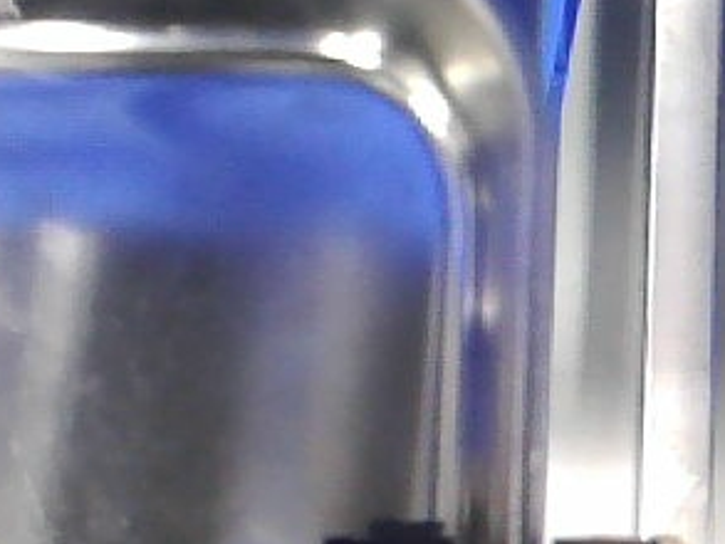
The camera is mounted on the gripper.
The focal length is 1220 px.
Report the depth value at pixel x=129, y=236. In meters, please.
=> 0.187 m
How much is the distance from pixel x=325, y=443 to pixel x=191, y=3 (meters)?
=> 0.065 m
Depth reading at pixel x=347, y=174 (meters)?
=> 0.180 m
what is distance of pixel x=325, y=443 to the camera
In meters, please.
=> 0.176 m
How far away from the viewer does pixel x=152, y=255 sit (meters)?
=> 0.186 m
How far is pixel x=129, y=236 away from pixel x=152, y=255 (meters)?
=> 0.005 m
Figure out whether pixel x=533, y=92 or pixel x=102, y=433 is nearer the camera.
=> Pixel x=533, y=92
